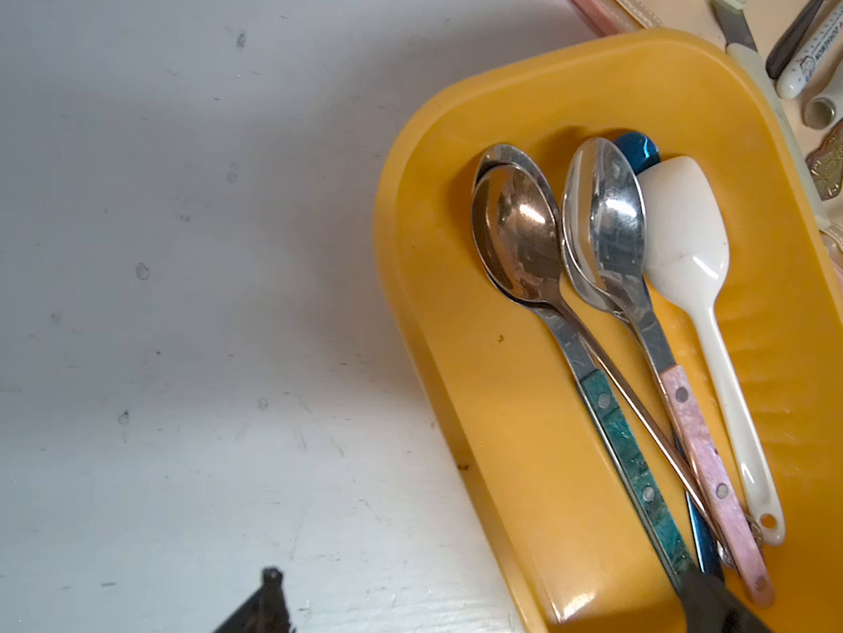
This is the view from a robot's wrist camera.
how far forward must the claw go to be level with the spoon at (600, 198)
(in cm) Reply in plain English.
For the fingertips to be even with the spoon at (600, 198), the arm must advance 13.0cm.
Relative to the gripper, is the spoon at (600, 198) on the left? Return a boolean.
False
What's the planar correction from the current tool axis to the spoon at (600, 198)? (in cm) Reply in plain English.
The sideways and vertical offset from the gripper's axis to the spoon at (600, 198) is 4.8cm to the right and 5.1cm up.
